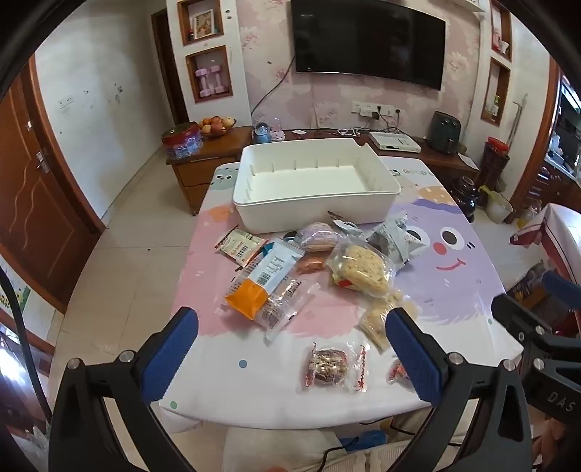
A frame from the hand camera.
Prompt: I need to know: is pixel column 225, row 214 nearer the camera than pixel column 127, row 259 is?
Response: yes

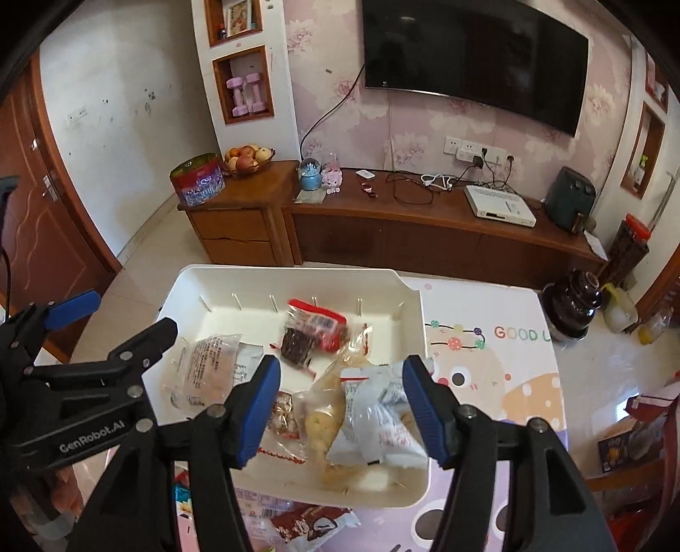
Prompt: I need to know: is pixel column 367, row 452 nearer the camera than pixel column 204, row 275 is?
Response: yes

